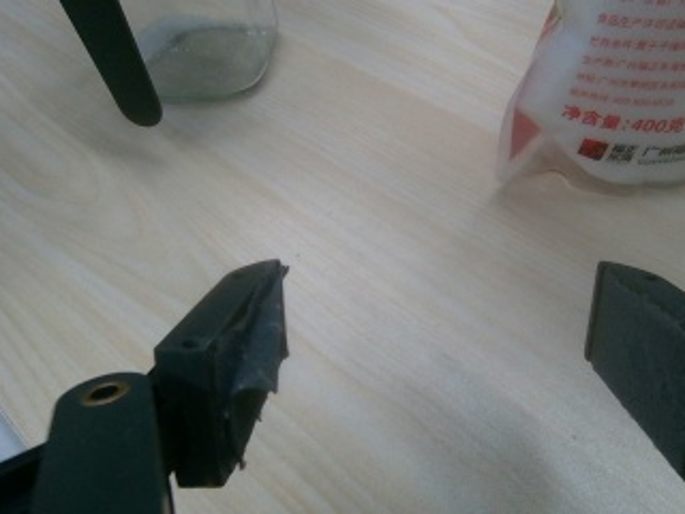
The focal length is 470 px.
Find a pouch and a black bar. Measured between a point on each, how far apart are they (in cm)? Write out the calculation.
Pouch: pixel (677, 86), depth ≈ 13.5 cm
Black bar: pixel (112, 58), depth ≈ 15.6 cm
Gap across the image ≈ 17.9 cm
Depth gap = 15.6 − 13.5 = 2.1 cm
Total distance = √(gap across the image² + depth gap²) = √(17.9² + 2.1²) = 18.0 cm
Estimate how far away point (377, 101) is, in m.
0.214
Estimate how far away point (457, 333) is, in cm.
15.0
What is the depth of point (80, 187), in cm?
19.1
